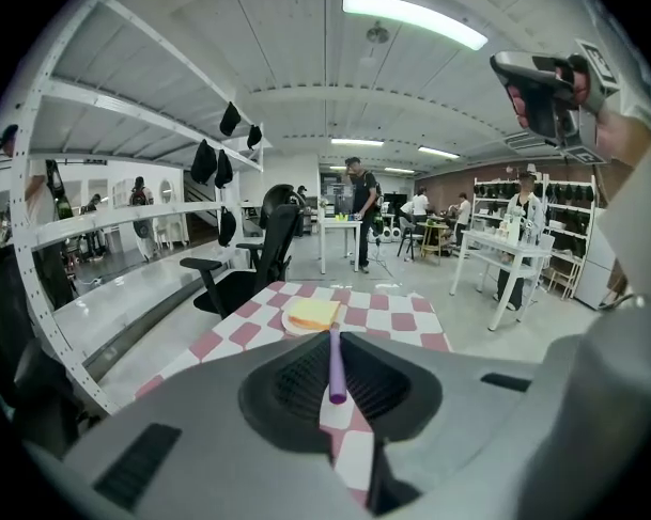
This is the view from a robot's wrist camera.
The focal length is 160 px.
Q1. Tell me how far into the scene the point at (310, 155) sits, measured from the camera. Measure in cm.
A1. 407.0 cm

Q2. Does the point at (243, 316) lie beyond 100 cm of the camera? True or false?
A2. false

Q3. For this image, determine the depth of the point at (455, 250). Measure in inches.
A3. 127.9 in

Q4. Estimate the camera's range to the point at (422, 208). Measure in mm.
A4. 3235 mm

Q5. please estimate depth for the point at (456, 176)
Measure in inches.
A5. 148.0 in

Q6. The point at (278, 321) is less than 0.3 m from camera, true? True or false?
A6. false

